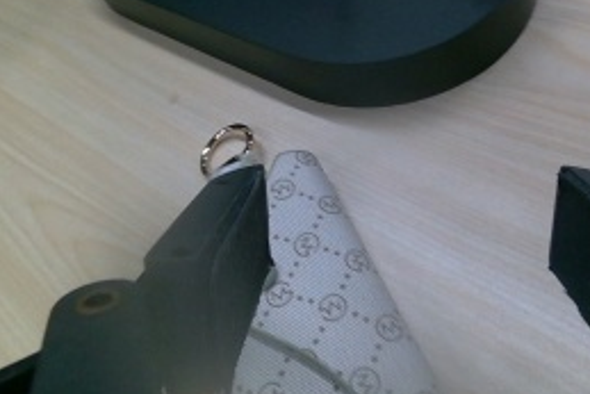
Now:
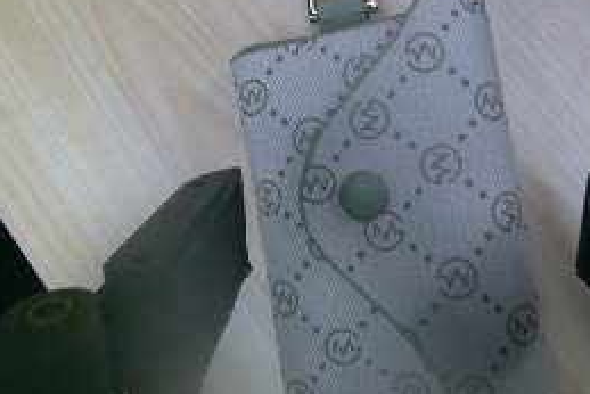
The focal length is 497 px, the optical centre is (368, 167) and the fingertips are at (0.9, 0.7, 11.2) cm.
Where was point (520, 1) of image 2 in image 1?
[347, 163]
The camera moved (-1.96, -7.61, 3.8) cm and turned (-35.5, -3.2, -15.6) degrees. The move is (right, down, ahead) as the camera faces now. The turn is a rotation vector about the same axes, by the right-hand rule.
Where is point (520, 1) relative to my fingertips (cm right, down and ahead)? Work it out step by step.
Match in image 1: (347, 163)
Lens distortion: small
Corrected for the turn = (347, 163) rotated by (35.5, 3.2, 15.6) degrees = (426, -192)
Disparity in y = -192 − 1 = -193 px
Pixels from centre = -192 − 167 = -359 px
Depth = (focal length × move down − pixels from centre × move ahead) / disparity = (497 × (-7.61) − (-359) × 3.8) / (-193) = (-3782.17 − (-1364.2)) / (-193) = -2417.97 / (-193) = 12.5 cm
Right of the camera = (x − centre x) × depth / focal length = (520 − 368) × 12.5 / 497 = 3.8 cm
Down from the camera = (y − centre y) × depth / focal length = (1 − 167) × 12.5 / 497 = -4.2 cm
From the fingertips = (right, down, depth) − fingertips = (3.8, -4.2, 12.5) − (0.9, 0.7, 11.2) = (2.9, -4.9, 1.3) cm
Would closing now pinch that exact spot? no
